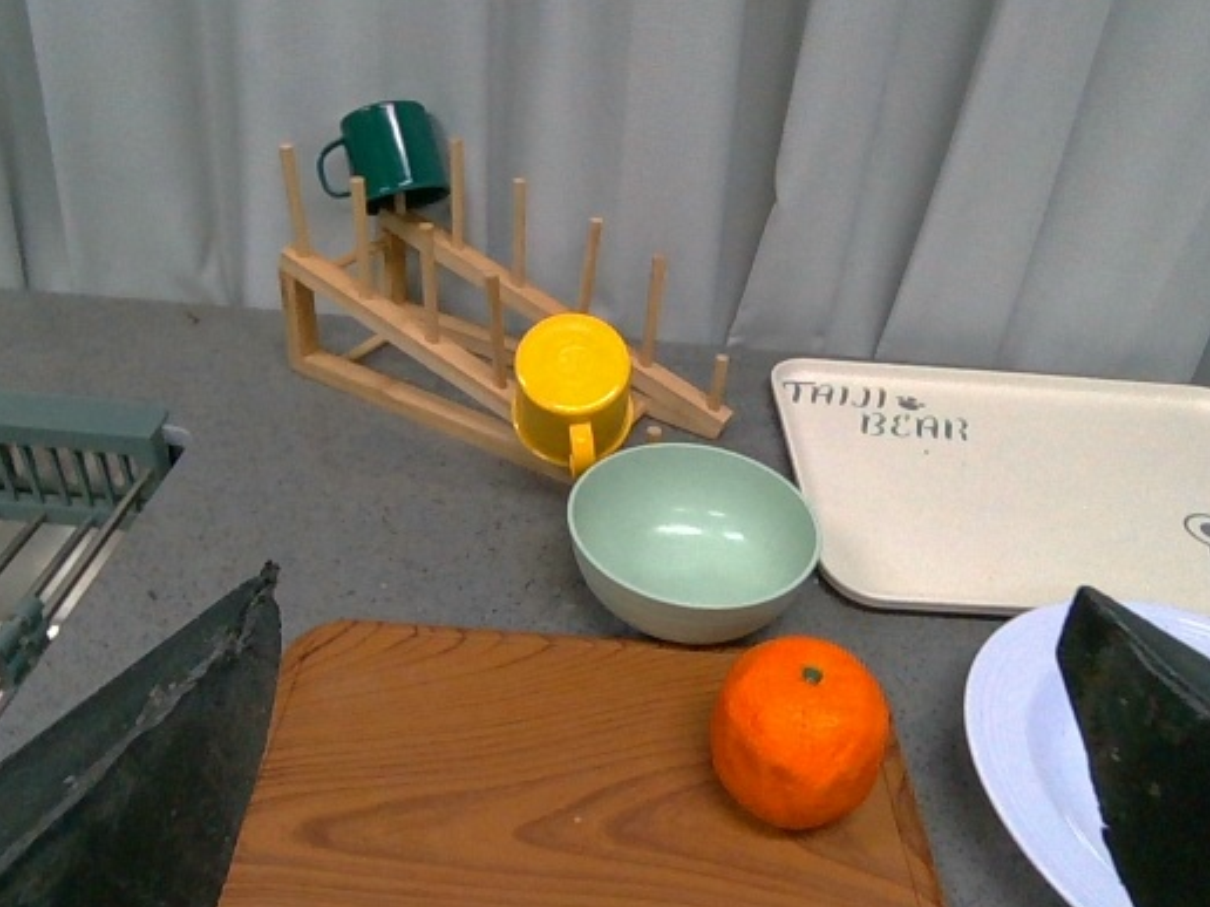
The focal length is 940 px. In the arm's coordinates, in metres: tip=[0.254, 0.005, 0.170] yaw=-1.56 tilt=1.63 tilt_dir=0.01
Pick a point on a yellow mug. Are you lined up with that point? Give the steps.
Yellow mug: pixel (573, 411)
Where the gripper would land if lowered vertically: below the image
Gap right in the image ≈ -0.006 m
Gap up in the image ≈ 0.398 m
Image right, in the arm's axes = (cos(yaw), sin(yaw)) = (cos(-1.56), sin(-1.56)) = (0.011, -1.000)
Image up, in the arm's axes = (-sin(yaw), cos(yaw)) = (1.000, 0.011)
Move = gap right · image right + gap up · image up = -0.006 · (0.011, -1.000) + 0.398 · (1.000, 0.011) = (0.398, 0.010) m
New position = tip + move = (0.254, 0.005) + (0.398, 0.010) = (0.652, 0.015) m
Distance to move = √(0.398² + 0.010²) = 0.398 m
Lined up (within 0.02 m)? 0.398 ≥ 0.02, so no
